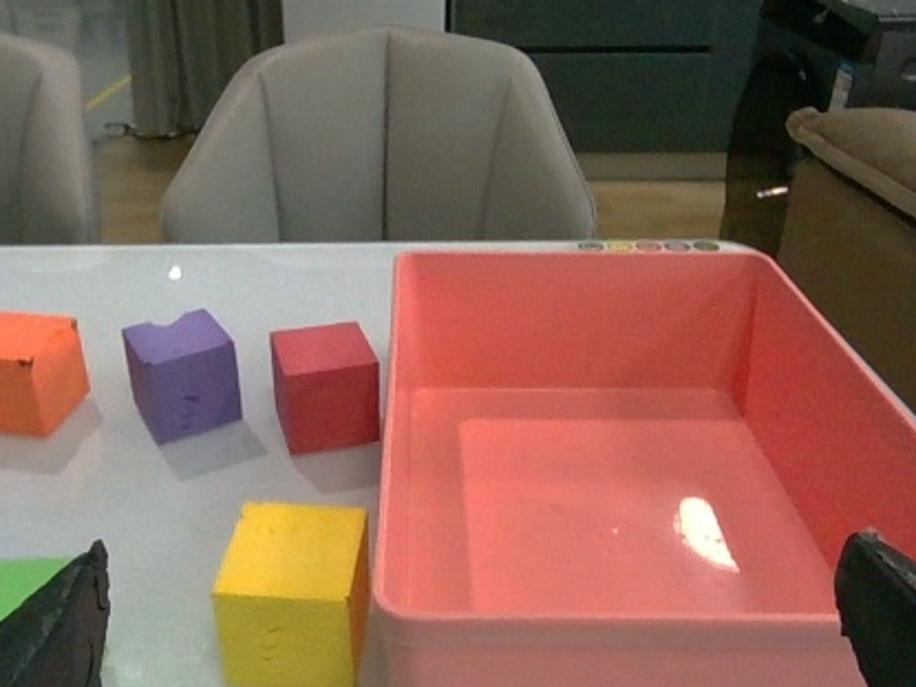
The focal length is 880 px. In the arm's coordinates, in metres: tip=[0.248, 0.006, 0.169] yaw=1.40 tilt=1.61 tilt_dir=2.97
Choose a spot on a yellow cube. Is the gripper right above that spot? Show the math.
Yellow cube: at (294, 597)
Where the gripper would land: below the image
Offset right in the image: about -0.045 m
Offset up in the image: about 0.205 m
Image right, in the arm's axes = (cos(yaw), sin(yaw)) = (cos(1.40), sin(1.40)) = (0.170, 0.985)
Image up, in the arm's axes = (-sin(yaw), cos(yaw)) = (-0.985, 0.170)
Move = offset right * image right + offset up * image up = -0.045 * (0.170, 0.985) + 0.205 * (-0.985, 0.170) = (-0.210, -0.009) m
Target = tip + move = (0.248, 0.006) + (-0.210, -0.009) = (0.038, -0.003) m
Distance to move = sqrt((-0.210)^2 + (-0.009)^2) = 0.210 m
Lined up (within 0.02 m)? 0.210 >= 0.02, so no
